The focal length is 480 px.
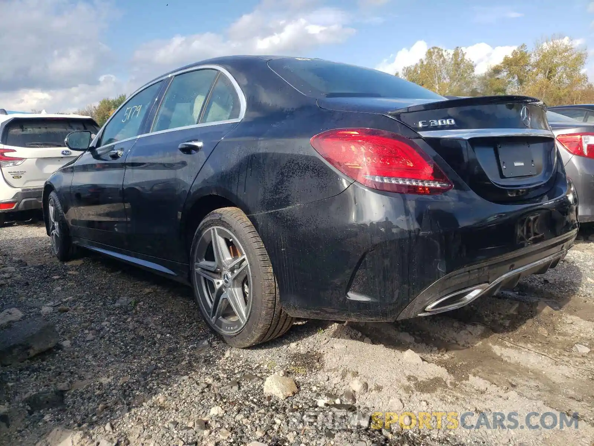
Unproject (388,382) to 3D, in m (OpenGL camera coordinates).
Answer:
(0.42, -0.73, -2.20)

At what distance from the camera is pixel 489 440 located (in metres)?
1.79

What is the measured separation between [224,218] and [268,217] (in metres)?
0.36

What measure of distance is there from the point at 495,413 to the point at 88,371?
1.94 meters

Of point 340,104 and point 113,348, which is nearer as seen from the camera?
point 340,104

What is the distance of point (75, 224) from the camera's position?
4.35m

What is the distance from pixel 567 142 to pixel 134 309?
395cm

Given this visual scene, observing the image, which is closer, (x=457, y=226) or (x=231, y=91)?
(x=457, y=226)

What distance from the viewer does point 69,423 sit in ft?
6.47

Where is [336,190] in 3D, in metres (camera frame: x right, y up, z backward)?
(0.16, 0.13, -1.95)

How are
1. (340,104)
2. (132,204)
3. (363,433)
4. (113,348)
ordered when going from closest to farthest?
(363,433), (340,104), (113,348), (132,204)

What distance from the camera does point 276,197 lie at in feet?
7.14

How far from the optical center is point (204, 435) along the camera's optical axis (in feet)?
6.16

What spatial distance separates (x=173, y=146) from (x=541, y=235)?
2.09 metres

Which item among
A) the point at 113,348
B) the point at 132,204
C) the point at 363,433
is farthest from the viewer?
the point at 132,204

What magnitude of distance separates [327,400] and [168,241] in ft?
4.84

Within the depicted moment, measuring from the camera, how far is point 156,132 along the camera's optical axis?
10.8ft

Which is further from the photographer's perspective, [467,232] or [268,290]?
[268,290]

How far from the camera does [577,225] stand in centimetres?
251

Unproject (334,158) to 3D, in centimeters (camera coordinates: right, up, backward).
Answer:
(16, 27, -198)

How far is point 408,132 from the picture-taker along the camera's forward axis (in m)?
1.96

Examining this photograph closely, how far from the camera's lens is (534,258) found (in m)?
2.22

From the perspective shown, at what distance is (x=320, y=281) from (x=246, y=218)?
0.56 meters
